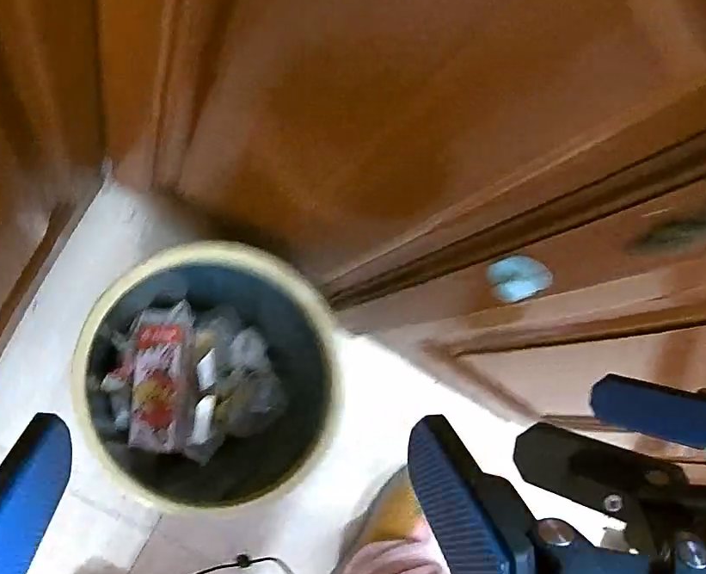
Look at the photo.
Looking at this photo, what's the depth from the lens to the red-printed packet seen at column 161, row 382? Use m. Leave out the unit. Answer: 0.505
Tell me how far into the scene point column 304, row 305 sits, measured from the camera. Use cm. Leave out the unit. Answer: 47.3
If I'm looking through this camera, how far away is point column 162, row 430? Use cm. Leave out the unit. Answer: 49.8
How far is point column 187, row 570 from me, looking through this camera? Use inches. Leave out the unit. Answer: 22.9
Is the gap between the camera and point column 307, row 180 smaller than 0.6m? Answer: Yes
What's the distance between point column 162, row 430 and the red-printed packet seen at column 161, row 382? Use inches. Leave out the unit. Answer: 2.0
